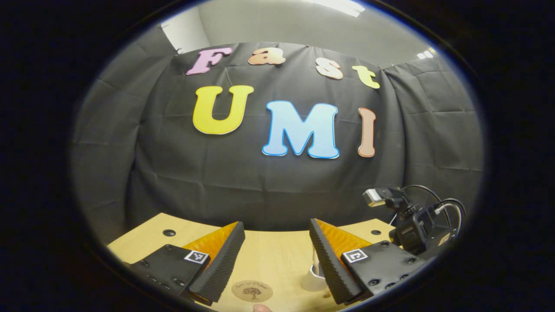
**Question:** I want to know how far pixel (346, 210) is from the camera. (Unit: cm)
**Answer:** 73.1

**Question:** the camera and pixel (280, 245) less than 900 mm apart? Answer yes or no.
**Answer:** yes

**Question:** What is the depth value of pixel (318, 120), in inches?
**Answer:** 28.5

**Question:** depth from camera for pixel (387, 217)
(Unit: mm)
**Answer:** 771

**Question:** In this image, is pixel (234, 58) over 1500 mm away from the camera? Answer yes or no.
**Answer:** no

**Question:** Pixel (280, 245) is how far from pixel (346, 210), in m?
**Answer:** 0.496

